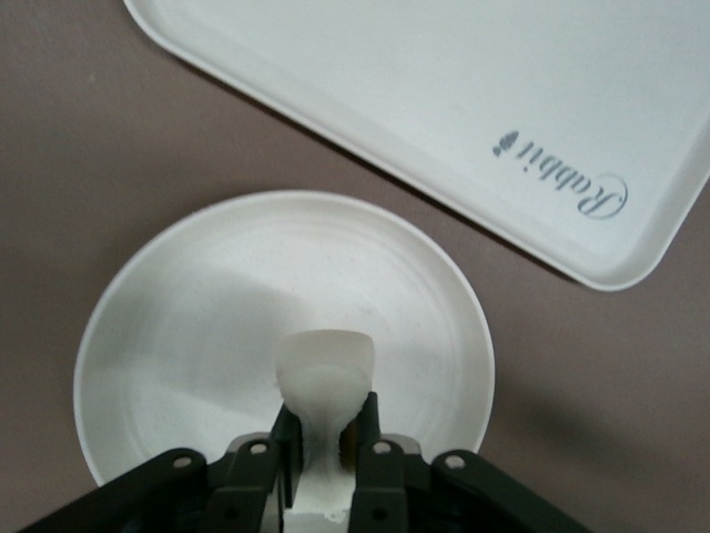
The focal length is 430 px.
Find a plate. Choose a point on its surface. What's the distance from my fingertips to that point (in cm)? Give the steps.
Where the fingertips would meet: pixel (331, 433), depth: about 16.4 cm
Plate: pixel (168, 334), depth: about 20.2 cm
Ahead = object depth - fingertip depth = 20.2 - 16.4 = 3.8 cm
Right of the fingertips: about -7.9 cm
Down from the fingertips: about -3.2 cm
Total distance = sqrt(ahead^2 + right^2 + down^2) = sqrt(3.8^2 + (-7.9)^2 + (-3.2)^2) = 9.3 cm
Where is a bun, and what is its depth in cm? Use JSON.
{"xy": [324, 383], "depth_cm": 13.4}
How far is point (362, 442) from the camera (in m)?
0.126
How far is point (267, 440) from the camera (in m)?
0.123
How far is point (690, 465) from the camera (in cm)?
29.1
